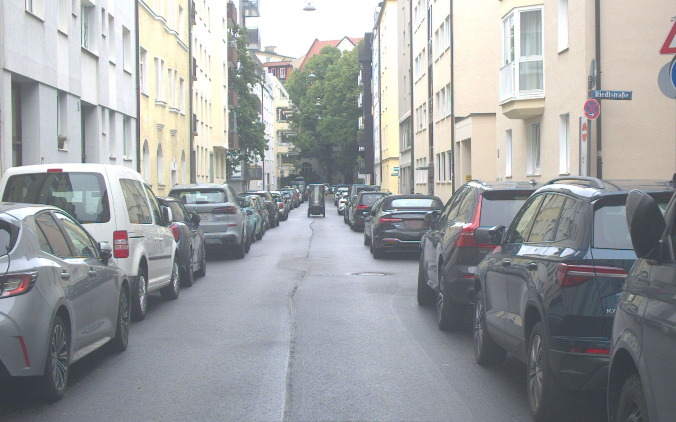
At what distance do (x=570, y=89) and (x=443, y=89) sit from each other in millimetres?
28874

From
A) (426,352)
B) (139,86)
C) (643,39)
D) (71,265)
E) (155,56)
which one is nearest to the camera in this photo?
(71,265)

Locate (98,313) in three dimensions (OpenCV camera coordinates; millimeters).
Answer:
(-1906, 849, 9695)

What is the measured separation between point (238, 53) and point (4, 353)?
68508 millimetres

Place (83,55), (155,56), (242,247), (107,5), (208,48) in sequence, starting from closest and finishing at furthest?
1. (242,247)
2. (83,55)
3. (107,5)
4. (155,56)
5. (208,48)

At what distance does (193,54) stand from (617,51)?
32.6 meters

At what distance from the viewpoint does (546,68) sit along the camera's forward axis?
29980mm

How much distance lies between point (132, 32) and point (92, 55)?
684cm

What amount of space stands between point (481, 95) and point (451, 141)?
242 inches

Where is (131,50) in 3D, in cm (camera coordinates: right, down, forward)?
(-627, -476, 3696)

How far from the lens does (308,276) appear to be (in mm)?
20254

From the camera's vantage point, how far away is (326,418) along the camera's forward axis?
7943 millimetres

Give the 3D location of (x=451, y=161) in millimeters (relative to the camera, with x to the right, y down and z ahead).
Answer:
(5094, -1998, 53056)

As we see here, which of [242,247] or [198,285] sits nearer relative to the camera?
[198,285]

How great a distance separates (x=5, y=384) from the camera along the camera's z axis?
26.9ft

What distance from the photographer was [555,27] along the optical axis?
96.2 feet

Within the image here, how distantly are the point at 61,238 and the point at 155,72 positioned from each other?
35.7 meters

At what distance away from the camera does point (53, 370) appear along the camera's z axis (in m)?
8.28

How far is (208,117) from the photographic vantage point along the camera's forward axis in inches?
2468

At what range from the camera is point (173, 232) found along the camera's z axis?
15664mm

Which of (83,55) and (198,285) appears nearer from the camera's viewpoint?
(198,285)

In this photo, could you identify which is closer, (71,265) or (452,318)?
(71,265)

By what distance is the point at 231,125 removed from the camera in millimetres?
71521
